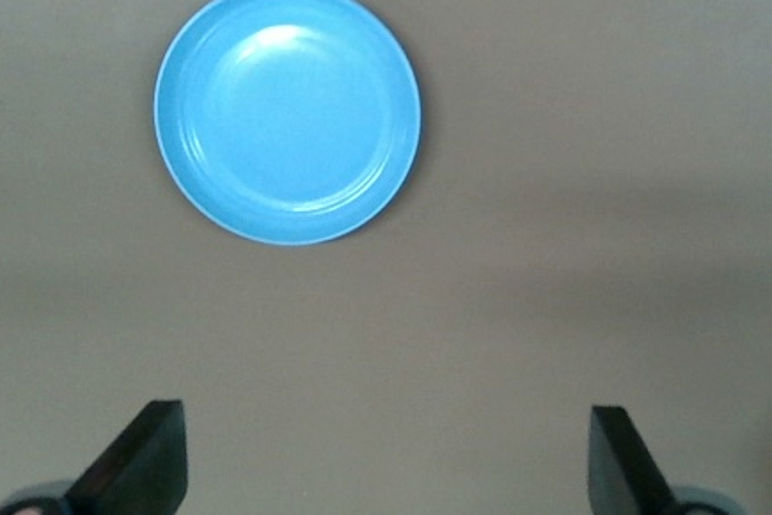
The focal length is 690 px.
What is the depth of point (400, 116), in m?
0.528
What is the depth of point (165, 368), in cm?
56.9
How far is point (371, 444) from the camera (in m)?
0.590
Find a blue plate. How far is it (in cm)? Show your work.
Pixel: (286, 93)
Opposite edges: (155, 112), (419, 112)
Size in the image = 419 - 155 = 264 px
True size: about 19.8 cm
Distance from the camera = focal length * true size / size in the image = 690 * 19.8 / 264 = 51.8 cm
